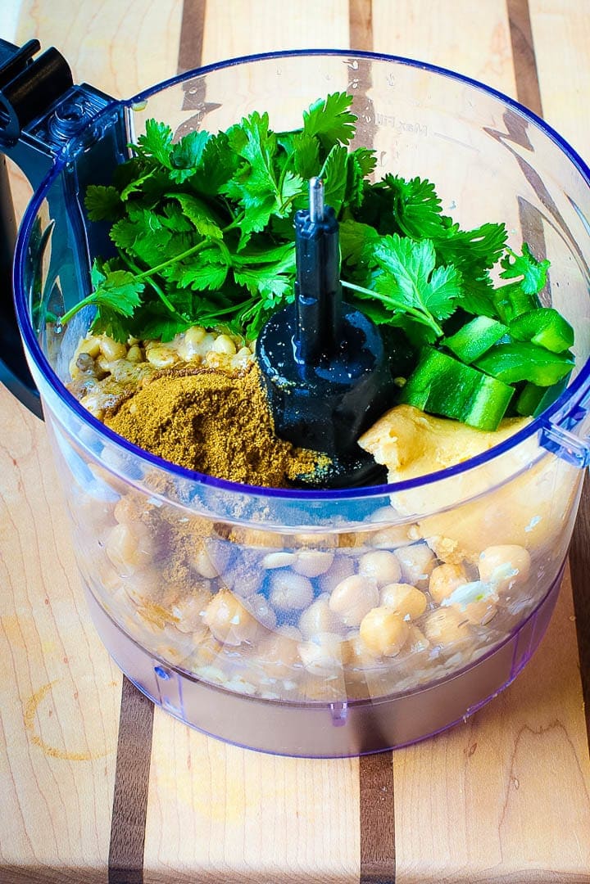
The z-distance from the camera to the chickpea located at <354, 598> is 47.3 cm.
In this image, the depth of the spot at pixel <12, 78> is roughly 49.9 cm.
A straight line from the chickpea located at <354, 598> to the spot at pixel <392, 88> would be 18.5 cm long.
